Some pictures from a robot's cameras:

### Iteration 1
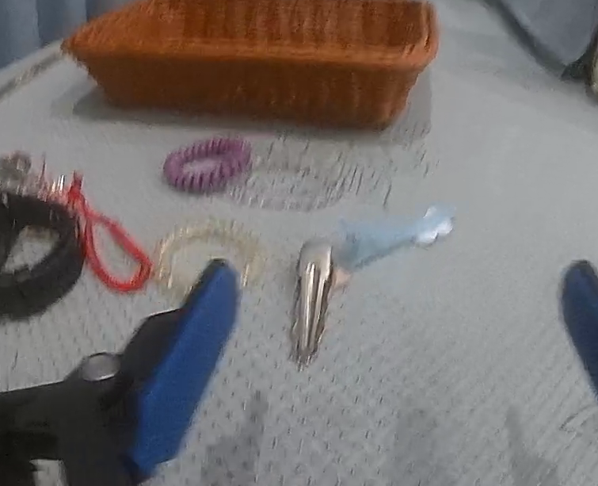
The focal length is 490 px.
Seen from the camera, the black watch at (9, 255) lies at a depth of 23 cm.
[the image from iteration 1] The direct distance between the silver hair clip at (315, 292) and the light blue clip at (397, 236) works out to 6 cm.
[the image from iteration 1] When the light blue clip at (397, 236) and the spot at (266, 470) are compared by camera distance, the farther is the light blue clip at (397, 236).

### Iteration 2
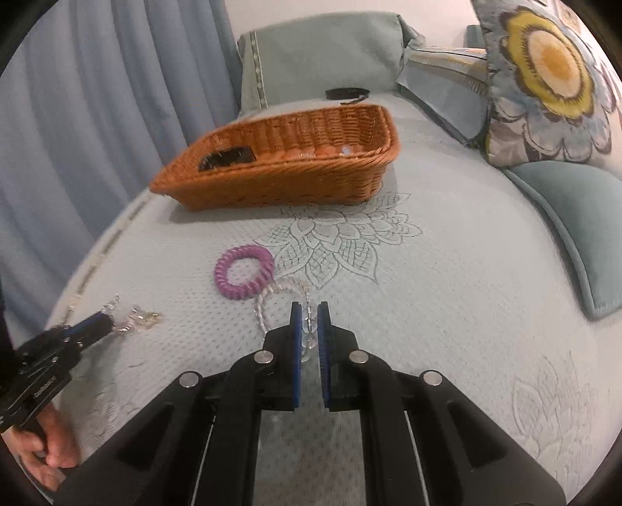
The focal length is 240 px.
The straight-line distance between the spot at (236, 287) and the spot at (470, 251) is 19 cm.
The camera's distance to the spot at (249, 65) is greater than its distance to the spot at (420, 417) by 81 cm.
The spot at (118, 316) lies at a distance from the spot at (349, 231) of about 25 cm.
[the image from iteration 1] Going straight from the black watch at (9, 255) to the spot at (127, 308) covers 8 cm.
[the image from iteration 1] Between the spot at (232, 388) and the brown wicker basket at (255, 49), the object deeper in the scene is the brown wicker basket at (255, 49).
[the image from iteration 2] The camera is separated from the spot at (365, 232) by 20 cm.
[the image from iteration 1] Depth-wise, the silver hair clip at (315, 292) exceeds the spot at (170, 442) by 13 cm.
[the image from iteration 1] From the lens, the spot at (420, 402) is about 17 cm away.
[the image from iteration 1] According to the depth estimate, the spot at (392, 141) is 32 cm from the camera.
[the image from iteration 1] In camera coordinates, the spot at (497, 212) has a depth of 26 cm.
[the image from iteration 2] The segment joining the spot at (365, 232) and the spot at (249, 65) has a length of 115 cm.
